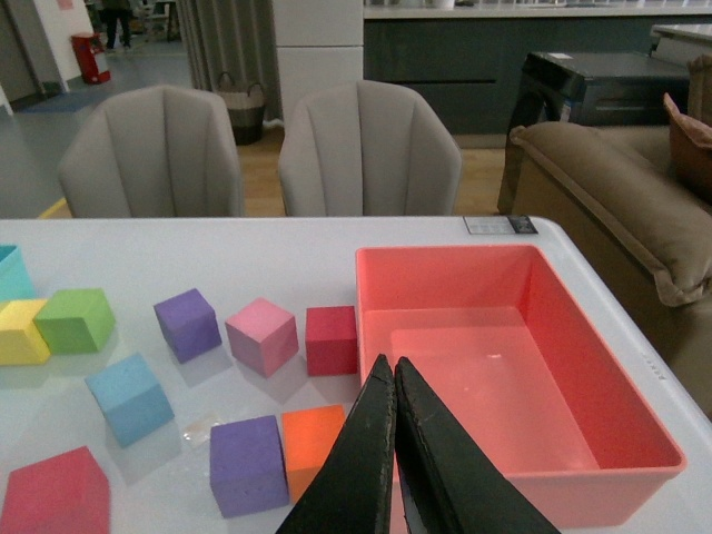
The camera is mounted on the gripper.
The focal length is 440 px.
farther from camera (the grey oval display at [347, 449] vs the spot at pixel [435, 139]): No grey oval display in view.
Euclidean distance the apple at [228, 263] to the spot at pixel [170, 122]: Can't see any apple.
3D distance between the spot at pixel [624, 179] and the spot at pixel [403, 141]: 595 mm.
can see the teal-blue block: Yes.
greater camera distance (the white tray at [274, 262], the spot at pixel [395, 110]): No white tray in view.
